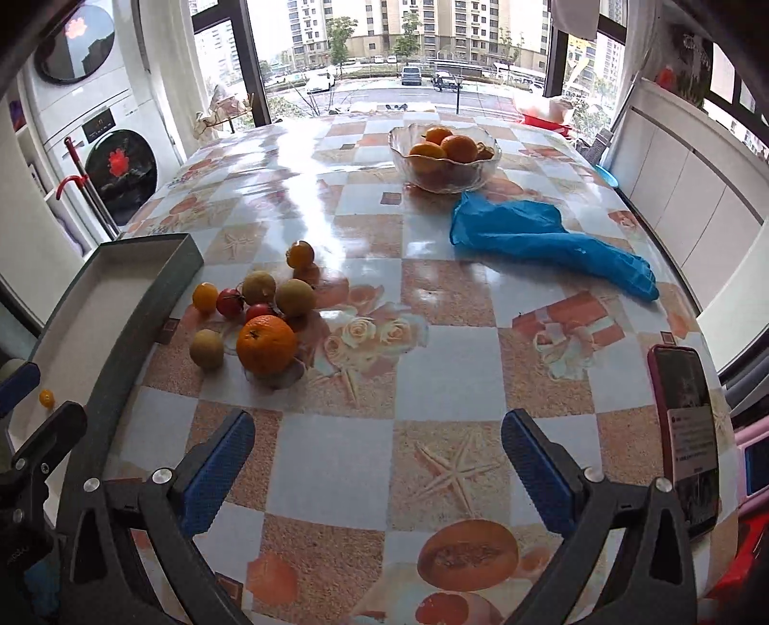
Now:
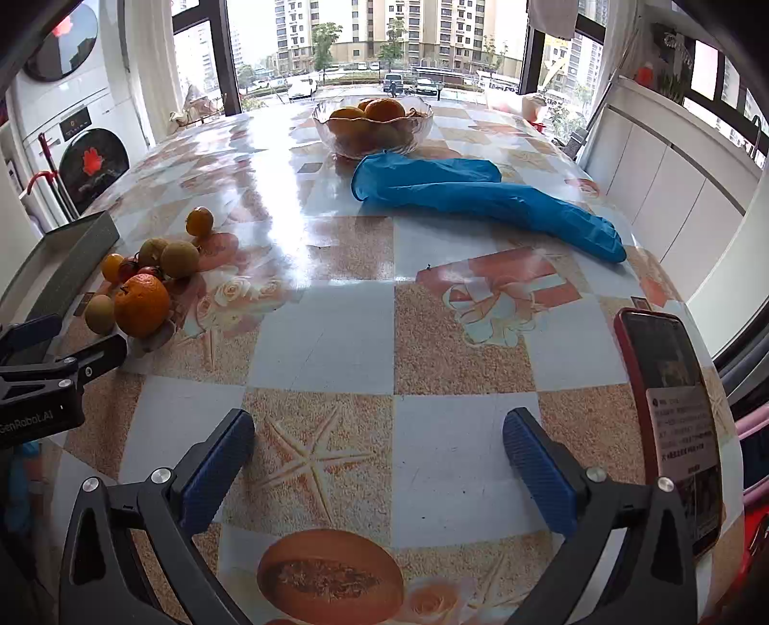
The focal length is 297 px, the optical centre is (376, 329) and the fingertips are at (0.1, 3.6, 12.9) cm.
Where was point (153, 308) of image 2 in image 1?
[287, 351]
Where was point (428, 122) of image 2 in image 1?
[496, 159]
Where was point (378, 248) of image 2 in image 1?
[478, 295]
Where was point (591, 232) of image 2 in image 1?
[633, 276]
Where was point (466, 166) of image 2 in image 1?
[535, 209]
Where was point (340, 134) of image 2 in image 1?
[420, 169]
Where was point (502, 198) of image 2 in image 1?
[569, 249]
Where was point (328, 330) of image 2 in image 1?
[454, 371]
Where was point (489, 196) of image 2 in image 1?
[560, 247]
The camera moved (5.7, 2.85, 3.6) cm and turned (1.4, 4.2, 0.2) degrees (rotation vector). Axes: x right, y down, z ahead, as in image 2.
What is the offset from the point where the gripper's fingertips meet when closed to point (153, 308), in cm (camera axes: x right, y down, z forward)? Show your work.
Same point in image 1: (287, 351)
Lens distortion: too large to triangulate
Depth ~ 12.7 cm
Right of the camera ~ -12.1 cm
Down from the camera ~ -1.1 cm
From the fingertips = (right, down, depth) - fingertips = (-12.1, -1.1, 12.7) - (0.1, 3.6, 12.9) = (-12.2, -4.7, -0.2) cm
Between the fingers? no
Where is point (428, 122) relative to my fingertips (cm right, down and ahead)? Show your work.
Same point in image 1: (496, 159)
Lens distortion: too large to triangulate
Depth ~ 22.8 cm
Right of the camera ~ 4.9 cm
Down from the camera ~ -19.6 cm
From the fingertips = (right, down, depth) - fingertips = (4.9, -19.6, 22.8) - (0.1, 3.6, 12.9) = (4.8, -23.2, 9.9) cm
Between the fingers? no
